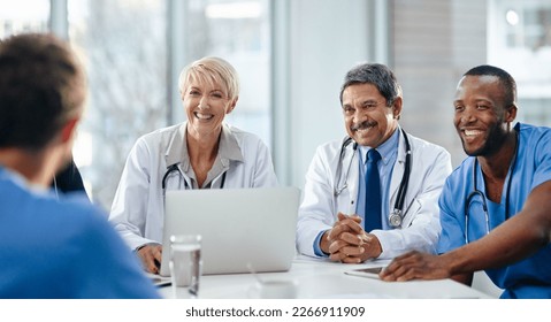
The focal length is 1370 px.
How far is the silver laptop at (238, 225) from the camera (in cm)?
360.4
